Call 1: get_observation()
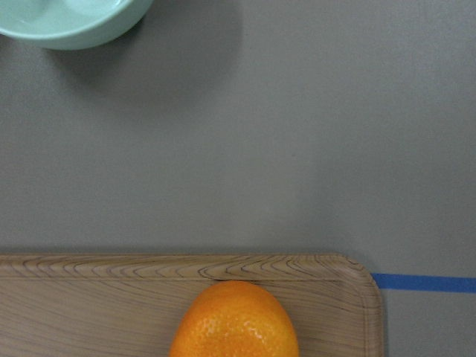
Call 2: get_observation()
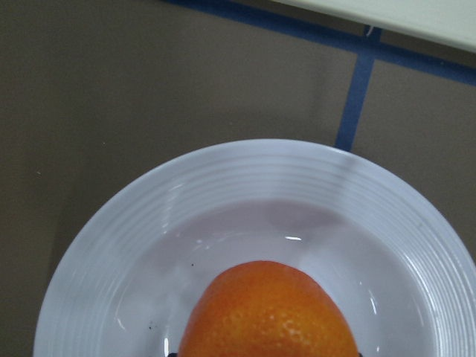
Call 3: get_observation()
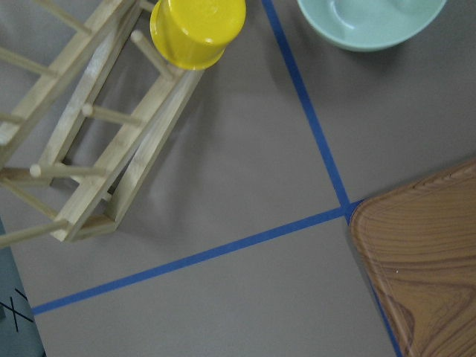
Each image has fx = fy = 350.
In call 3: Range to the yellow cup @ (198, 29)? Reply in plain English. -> Depth: 0.277 m.
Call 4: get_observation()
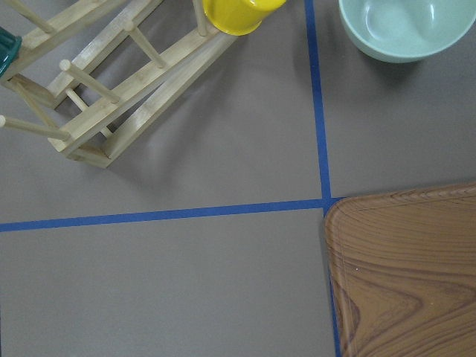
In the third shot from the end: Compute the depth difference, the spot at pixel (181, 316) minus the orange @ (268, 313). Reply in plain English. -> Approximately 0.055 m.
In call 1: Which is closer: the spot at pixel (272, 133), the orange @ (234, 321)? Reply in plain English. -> The orange @ (234, 321) is closer.
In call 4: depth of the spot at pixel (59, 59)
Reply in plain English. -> Estimated at 0.429 m.
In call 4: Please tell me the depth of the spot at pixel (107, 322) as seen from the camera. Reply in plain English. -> The camera is 0.400 m from the spot at pixel (107, 322).
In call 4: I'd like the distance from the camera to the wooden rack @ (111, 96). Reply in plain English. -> It's about 0.318 m away.
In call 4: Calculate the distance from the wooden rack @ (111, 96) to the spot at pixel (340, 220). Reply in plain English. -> Estimated: 0.259 m.
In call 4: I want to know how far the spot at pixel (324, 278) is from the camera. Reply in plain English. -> I'd say 0.376 m.
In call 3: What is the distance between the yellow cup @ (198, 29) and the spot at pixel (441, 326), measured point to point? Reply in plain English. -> 0.349 m
